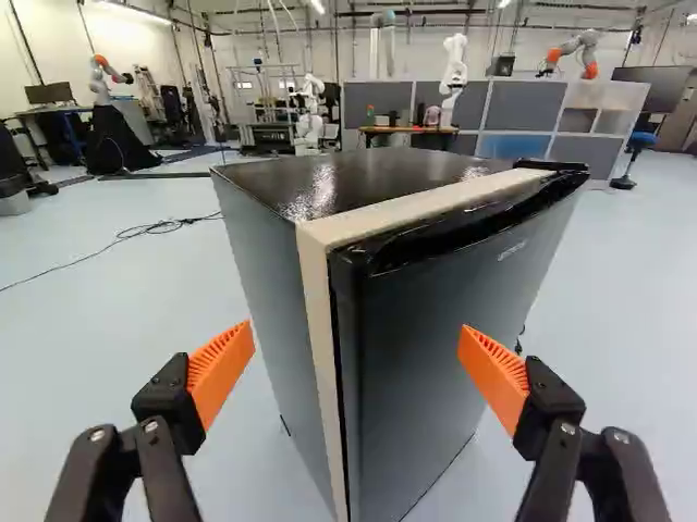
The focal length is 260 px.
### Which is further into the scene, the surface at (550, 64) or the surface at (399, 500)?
the surface at (550, 64)

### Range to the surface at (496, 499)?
0.69 m

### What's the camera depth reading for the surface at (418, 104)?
3.09 m

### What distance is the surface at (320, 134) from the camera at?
2.62 m

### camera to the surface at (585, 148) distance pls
3.21 m

